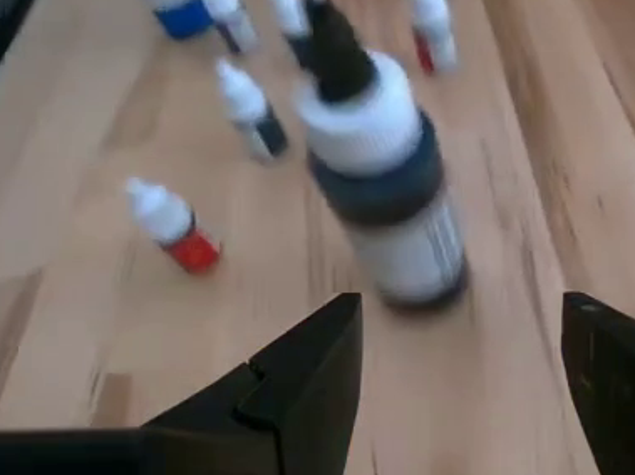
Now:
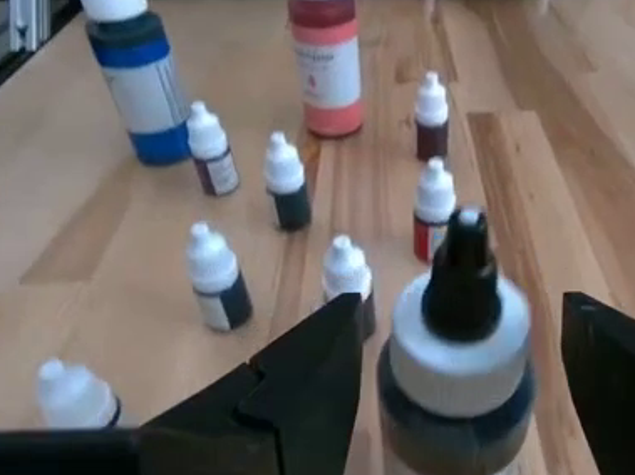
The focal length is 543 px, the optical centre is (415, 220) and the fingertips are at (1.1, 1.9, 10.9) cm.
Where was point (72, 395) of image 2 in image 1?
[155, 203]
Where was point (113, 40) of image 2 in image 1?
out of view
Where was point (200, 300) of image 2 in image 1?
[241, 136]
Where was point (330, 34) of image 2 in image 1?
out of view
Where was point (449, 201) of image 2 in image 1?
[439, 9]
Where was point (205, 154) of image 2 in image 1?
[222, 16]
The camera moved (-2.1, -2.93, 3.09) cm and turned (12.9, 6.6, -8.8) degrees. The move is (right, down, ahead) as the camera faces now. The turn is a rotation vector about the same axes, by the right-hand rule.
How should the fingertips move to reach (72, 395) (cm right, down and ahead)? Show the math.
Match in image 1: (155, 203)
Lens distortion: small
With the camera's turn undone = (155, 203) rotated by (-12.9, -6.6, 8.8) degrees = (67, 281)
Disparity in y = 281 - 395 = -114 px
Pixels from centre = 281 - 220 = 61 px
Depth = (focal length * move down - pixels from centre * move ahead) / disparity = (543 * (-2.93) - 61 * 3.09) / (-114) = (-1590.99 - 188.49) / (-114) = -1779.48 / (-114) = 15.6 cm
Right of the camera ~ -10.0 cm
Down from the camera ~ 5.1 cm
Offset = (right, down, depth) - fingertips = (-10.0, 5.1, 15.6) - (1.1, 1.9, 10.9) = (-11.1, 3.2, 4.7) cm
Would closing now pinch that exact spot? no
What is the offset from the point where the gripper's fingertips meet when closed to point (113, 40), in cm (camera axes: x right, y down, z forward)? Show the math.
Match in image 1: out of view, so can't triangulate
Estimated depth ~ 25.2 cm
Right of the camera ~ -14.2 cm
Down from the camera ~ -8.5 cm
Offset = (right, down, depth) - fingertips = (-14.2, -8.5, 25.2) - (1.1, 1.9, 10.9) = (-15.3, -10.4, 14.3) cm
Would closing now pinch that exact spot? no
